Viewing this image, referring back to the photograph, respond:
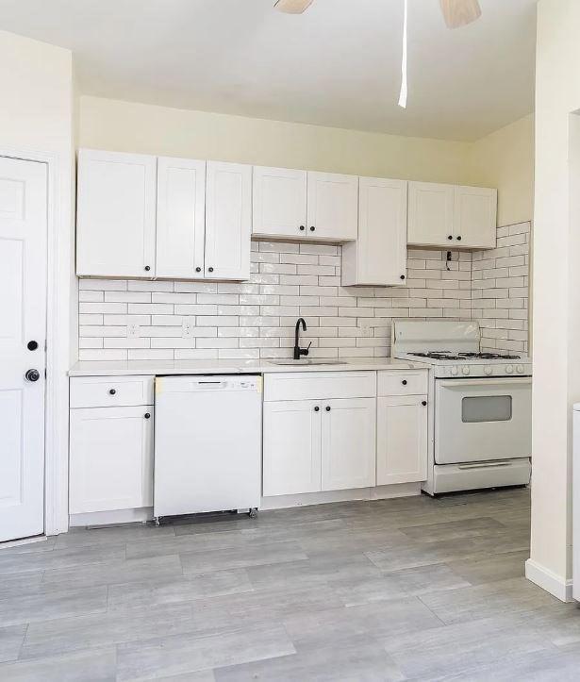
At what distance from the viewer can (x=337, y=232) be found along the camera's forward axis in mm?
3832

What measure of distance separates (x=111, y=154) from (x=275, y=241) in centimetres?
127

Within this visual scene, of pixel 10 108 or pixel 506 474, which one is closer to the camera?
pixel 10 108

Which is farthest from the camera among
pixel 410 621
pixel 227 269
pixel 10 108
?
pixel 227 269

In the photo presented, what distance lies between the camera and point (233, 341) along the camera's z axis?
394 centimetres

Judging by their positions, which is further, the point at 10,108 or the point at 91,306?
the point at 91,306

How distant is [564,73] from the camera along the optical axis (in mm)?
2350

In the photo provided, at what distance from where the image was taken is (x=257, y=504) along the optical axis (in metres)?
3.31

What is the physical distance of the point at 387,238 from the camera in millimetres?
3945

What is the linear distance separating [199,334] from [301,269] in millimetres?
911

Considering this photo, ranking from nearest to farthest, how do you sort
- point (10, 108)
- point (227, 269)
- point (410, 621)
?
point (410, 621) → point (10, 108) → point (227, 269)

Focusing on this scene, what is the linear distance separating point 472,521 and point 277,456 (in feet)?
4.10

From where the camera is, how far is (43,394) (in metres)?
3.00

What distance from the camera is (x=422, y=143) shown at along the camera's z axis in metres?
4.43

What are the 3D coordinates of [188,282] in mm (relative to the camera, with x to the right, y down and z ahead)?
(-723, -415, 3834)

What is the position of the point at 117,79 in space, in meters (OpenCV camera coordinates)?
(-1.08, -1.64, 3.39)

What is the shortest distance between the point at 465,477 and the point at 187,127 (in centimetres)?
315

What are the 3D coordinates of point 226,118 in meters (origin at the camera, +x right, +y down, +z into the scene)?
(-0.46, -1.62, 3.93)

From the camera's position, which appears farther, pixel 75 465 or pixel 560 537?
pixel 75 465

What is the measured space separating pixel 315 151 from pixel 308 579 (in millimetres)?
3039

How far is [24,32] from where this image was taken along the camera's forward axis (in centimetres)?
284

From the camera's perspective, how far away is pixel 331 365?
139 inches

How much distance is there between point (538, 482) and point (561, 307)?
827mm
